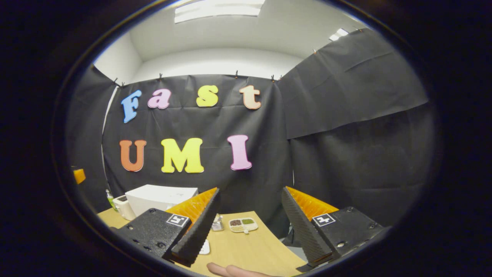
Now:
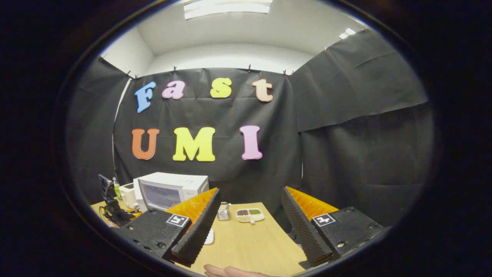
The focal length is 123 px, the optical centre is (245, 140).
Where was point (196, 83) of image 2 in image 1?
[182, 91]
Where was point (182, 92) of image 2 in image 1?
[167, 102]
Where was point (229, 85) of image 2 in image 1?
[215, 93]
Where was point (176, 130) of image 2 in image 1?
[163, 142]
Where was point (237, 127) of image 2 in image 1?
[225, 136]
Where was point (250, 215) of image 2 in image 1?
[243, 225]
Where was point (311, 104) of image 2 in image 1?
[300, 110]
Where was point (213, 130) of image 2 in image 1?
[200, 140]
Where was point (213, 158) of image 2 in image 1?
[201, 169]
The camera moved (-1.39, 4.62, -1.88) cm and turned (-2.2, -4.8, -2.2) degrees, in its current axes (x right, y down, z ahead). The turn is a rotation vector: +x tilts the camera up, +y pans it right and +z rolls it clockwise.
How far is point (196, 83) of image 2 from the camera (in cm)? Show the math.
Match in image 1: (182, 91)
Lens distortion: too large to triangulate
Depth by eye ~ 93.1 cm
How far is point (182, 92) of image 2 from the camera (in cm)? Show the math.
Match in image 1: (167, 102)
Lens distortion: too large to triangulate
Depth by eye ~ 90.3 cm
